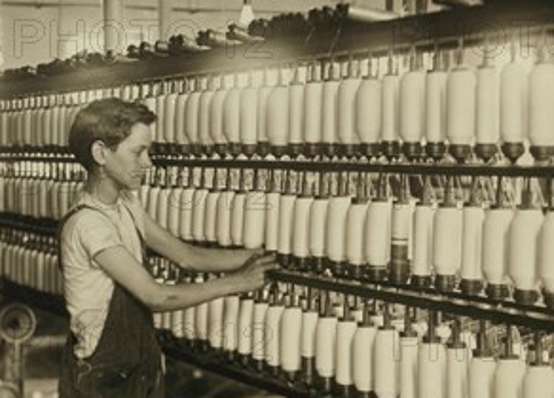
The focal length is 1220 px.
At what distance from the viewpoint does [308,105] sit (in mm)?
4273

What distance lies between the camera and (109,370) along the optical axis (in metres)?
4.00

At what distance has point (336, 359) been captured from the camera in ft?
13.7

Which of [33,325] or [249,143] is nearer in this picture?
[249,143]

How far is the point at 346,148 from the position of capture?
4.08m

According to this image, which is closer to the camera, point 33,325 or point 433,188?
point 433,188

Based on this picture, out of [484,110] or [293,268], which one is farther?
[293,268]

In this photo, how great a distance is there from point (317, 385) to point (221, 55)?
1.54m

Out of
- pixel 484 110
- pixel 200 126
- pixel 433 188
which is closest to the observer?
pixel 484 110

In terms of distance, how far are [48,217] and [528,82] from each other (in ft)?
12.9

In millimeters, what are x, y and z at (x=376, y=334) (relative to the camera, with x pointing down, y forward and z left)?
(437, 3945, -320)

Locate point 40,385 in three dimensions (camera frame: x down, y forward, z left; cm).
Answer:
(119, 765, 150)

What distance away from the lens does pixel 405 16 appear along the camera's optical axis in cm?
394

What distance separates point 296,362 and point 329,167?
0.71 m

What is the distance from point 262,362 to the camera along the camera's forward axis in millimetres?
4559

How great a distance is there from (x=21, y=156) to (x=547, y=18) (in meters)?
4.55

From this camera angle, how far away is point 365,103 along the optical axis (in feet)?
12.9

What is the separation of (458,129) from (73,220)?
1.29 metres

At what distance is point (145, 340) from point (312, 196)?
80cm

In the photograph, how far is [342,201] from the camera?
415 centimetres

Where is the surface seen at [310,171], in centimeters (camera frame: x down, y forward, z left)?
(-10, 455, -12)

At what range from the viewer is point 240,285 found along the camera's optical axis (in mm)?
4100

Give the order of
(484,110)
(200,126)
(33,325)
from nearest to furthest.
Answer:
1. (484,110)
2. (200,126)
3. (33,325)
